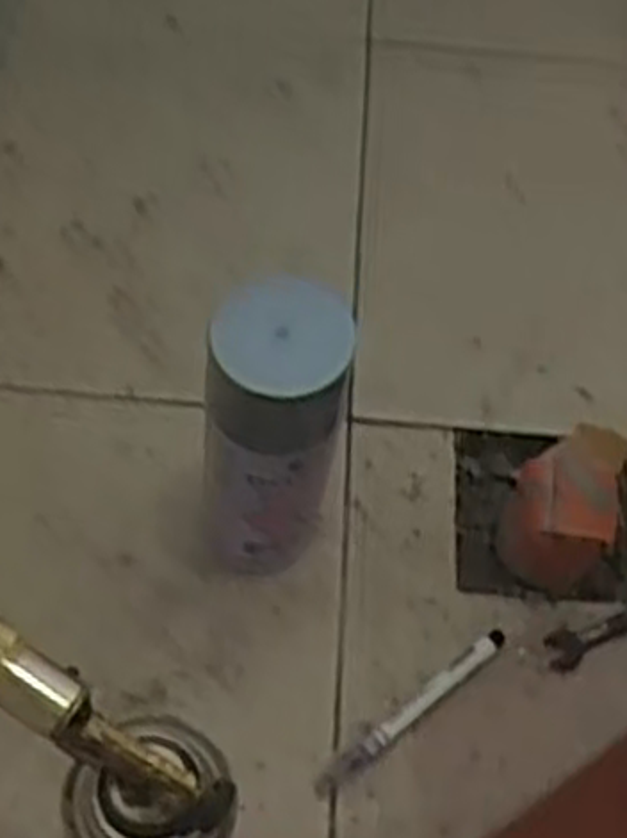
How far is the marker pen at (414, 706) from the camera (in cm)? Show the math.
Opposite edges: (315, 793), (503, 632)
Physical size across the line of sight ≈ 13.0 cm
Size in pixels = √((503 - 315)² + (793 - 632)²) = 248 px
Focal length ≈ 1270 px
Depth = focal length · physical size / size in pixels = 1270 · 13.0 / 248 = 66.6 cm
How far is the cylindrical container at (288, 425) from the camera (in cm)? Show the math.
Opposite edges: (279, 276), (267, 575)
Physical size across the line of sight ≈ 14.8 cm
Size in pixels = √((279 - 267)² + (575 - 276)²) = 299 px
Depth = focal length · physical size / size in pixels = 1270 · 14.8 / 299 = 62.9 cm
